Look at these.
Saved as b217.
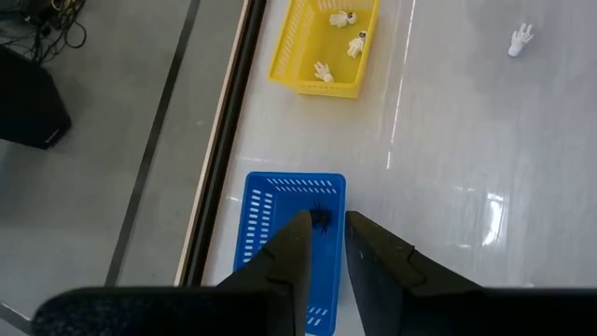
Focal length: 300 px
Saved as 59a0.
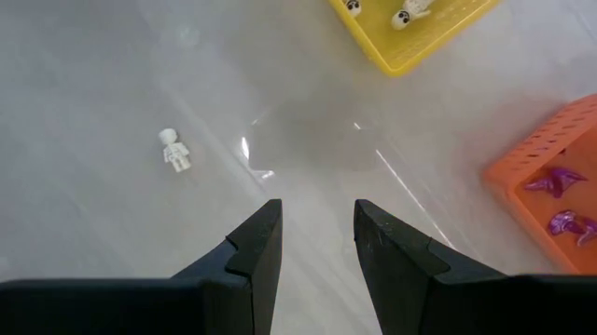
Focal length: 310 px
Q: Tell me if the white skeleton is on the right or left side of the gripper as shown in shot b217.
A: right
